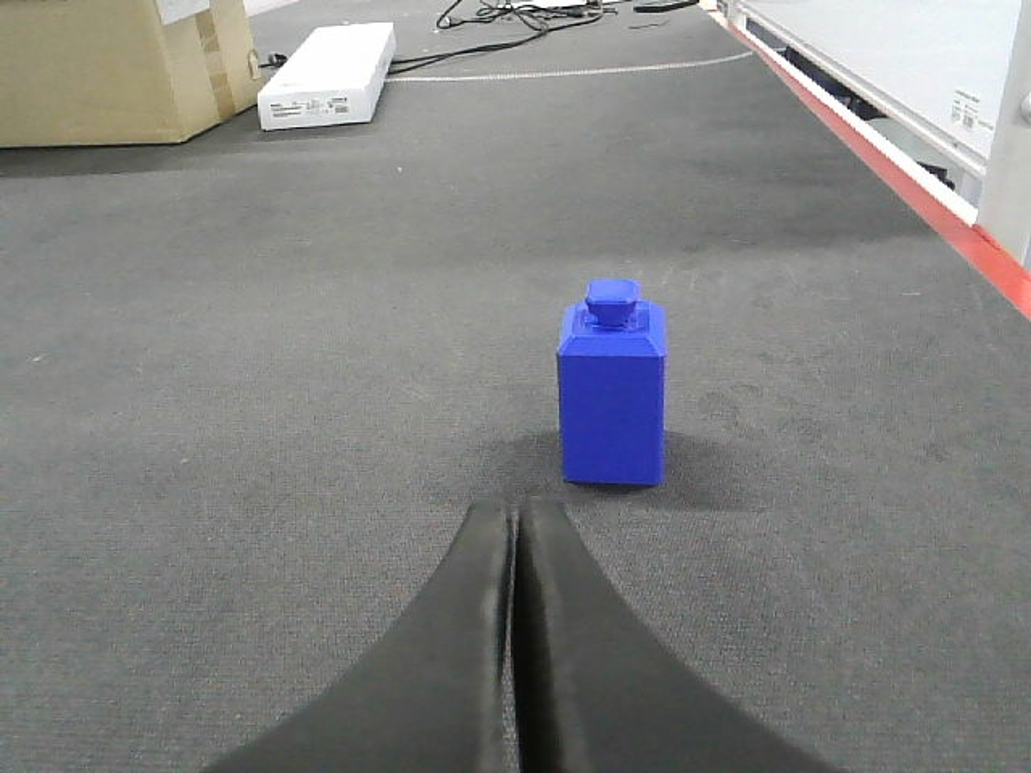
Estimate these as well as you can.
width check, the block vs 0.91 inches: is it wider
(a) No
(b) Yes
b
How long is the block, measured along its longest visible side? Answer in inches. Roughly is fine.
4 inches
How far away does the block sit from the point where this was shot?
(a) 13 inches
(b) 7 inches
(c) 2 inches
(d) 4 inches
a
